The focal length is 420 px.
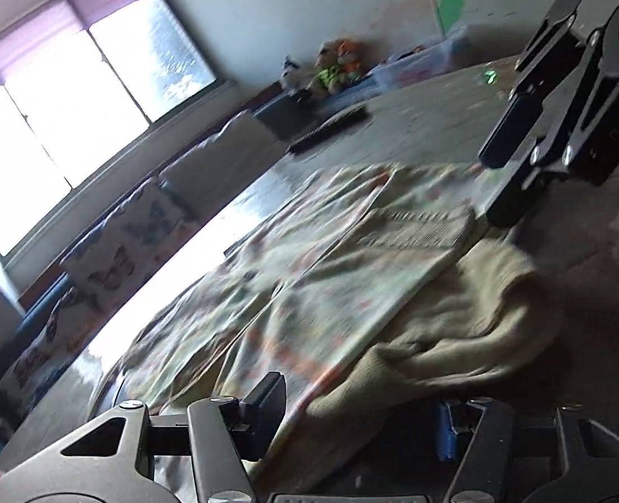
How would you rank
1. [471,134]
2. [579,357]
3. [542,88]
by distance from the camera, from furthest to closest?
[471,134] → [542,88] → [579,357]

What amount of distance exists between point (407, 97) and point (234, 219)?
1.117ft

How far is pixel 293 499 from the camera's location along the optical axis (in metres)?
0.059

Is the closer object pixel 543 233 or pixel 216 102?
pixel 543 233

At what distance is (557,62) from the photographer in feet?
0.607

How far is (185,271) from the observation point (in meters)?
0.547

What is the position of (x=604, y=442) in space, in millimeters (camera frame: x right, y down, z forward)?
(64, 42, 67)

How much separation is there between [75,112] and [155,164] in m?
0.740

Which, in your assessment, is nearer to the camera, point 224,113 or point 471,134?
point 471,134

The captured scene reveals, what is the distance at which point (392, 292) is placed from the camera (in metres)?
0.207

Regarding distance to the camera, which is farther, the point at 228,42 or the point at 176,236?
the point at 228,42

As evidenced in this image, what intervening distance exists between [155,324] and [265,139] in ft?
5.867

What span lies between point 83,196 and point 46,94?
2.730 ft

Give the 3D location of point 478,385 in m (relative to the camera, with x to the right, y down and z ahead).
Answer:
(0.063, 0.050, 0.140)

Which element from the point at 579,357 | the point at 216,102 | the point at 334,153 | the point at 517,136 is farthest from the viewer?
the point at 216,102

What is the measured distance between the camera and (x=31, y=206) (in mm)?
2308

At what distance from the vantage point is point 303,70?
236.5 cm

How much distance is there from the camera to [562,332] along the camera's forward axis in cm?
14.5

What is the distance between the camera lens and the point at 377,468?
0.476 ft

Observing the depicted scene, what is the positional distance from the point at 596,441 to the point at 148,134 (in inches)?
117.62

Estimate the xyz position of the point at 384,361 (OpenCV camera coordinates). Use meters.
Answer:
(0.027, 0.040, 0.146)

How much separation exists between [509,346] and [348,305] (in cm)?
10.4

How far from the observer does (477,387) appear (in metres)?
0.140
